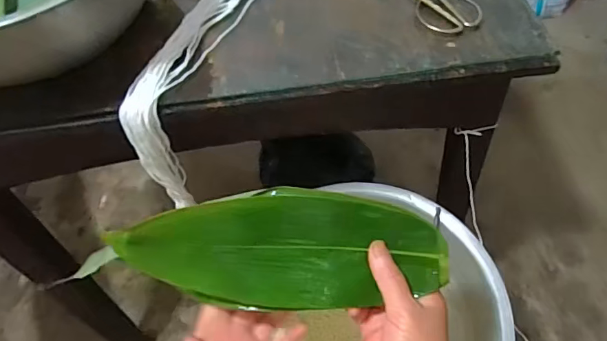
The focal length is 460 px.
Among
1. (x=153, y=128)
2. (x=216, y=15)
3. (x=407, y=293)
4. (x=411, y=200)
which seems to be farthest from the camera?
(x=411, y=200)

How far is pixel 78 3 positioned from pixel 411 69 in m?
0.347

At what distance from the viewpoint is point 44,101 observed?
53.5cm

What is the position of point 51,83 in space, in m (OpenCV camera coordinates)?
(-0.274, -0.097, 0.544)

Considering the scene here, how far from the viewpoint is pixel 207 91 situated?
50.8 cm

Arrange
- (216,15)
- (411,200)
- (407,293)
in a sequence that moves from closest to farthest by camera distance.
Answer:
(407,293) < (216,15) < (411,200)

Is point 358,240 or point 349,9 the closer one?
point 358,240

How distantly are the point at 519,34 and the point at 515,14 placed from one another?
1.54 inches

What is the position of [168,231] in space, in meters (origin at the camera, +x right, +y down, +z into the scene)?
(-0.100, 0.045, 0.365)

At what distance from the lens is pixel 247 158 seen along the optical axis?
1140 millimetres

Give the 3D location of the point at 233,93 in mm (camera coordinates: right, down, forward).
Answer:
(-72, -83, 502)

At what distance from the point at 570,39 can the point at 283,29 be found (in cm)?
149.2

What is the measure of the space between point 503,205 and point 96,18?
1065 mm

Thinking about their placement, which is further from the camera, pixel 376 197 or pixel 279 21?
pixel 376 197

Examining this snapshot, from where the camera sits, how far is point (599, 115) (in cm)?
146.7

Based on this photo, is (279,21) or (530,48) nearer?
(530,48)

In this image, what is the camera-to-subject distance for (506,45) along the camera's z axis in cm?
51.8

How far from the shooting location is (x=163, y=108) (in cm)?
49.8

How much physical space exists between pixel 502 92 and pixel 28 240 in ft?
2.282

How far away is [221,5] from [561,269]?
1.082 m

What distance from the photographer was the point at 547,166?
1415mm

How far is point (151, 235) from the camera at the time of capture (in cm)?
36.1

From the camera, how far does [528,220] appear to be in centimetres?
119.3
